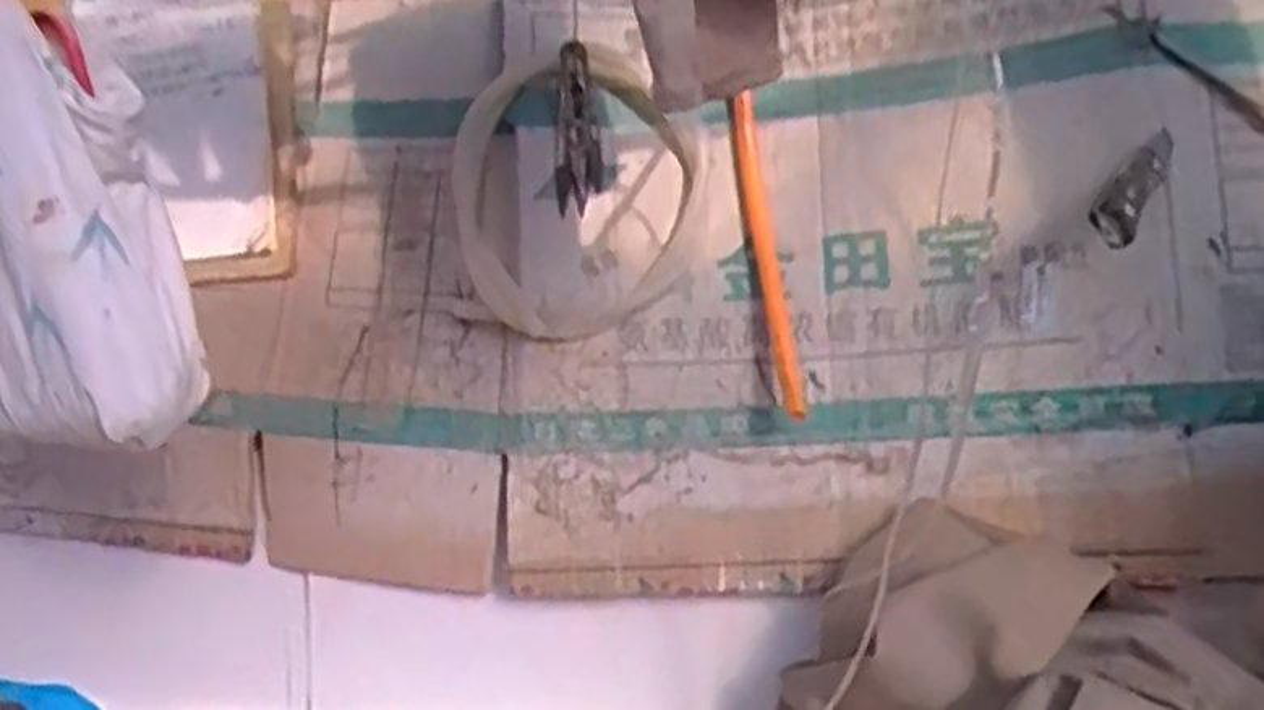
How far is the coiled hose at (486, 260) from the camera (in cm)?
78.7
